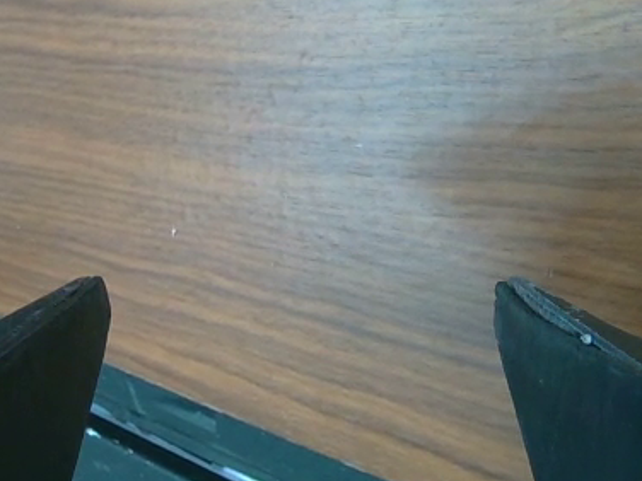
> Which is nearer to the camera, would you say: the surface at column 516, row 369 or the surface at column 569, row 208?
The surface at column 516, row 369 is closest.
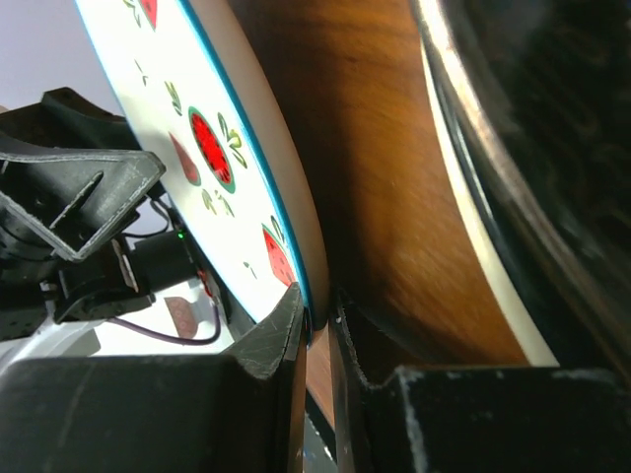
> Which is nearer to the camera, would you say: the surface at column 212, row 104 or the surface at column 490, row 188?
The surface at column 490, row 188 is closest.
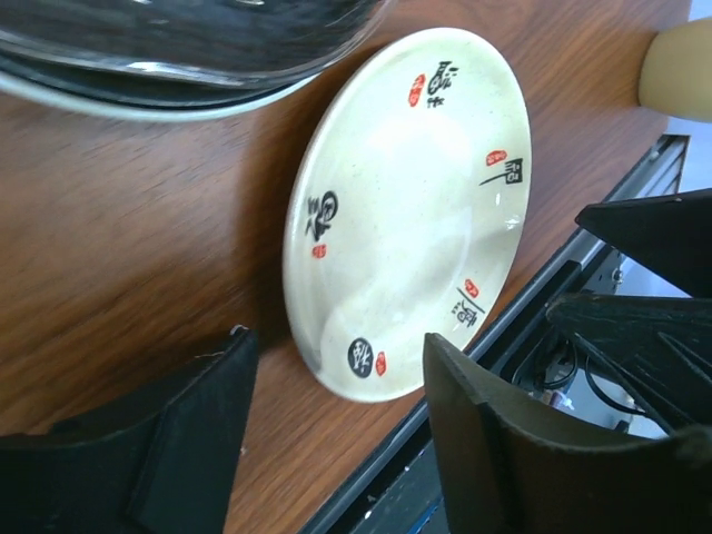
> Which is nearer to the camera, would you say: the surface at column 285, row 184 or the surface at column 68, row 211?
The surface at column 68, row 211 is closest.
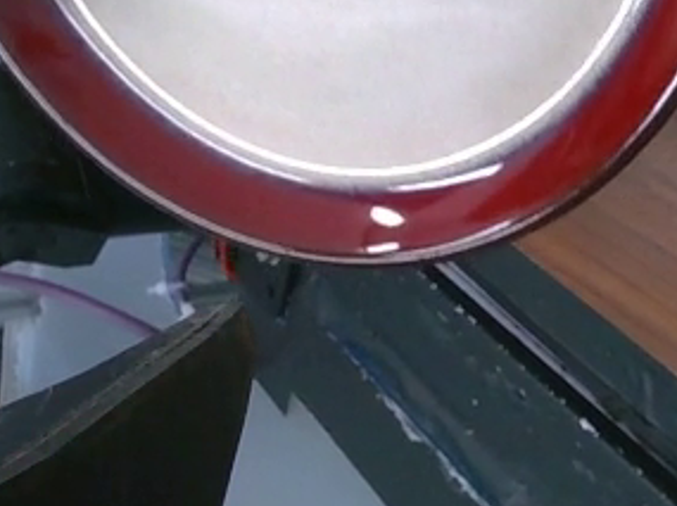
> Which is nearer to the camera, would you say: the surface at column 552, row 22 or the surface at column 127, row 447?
The surface at column 127, row 447 is closest.
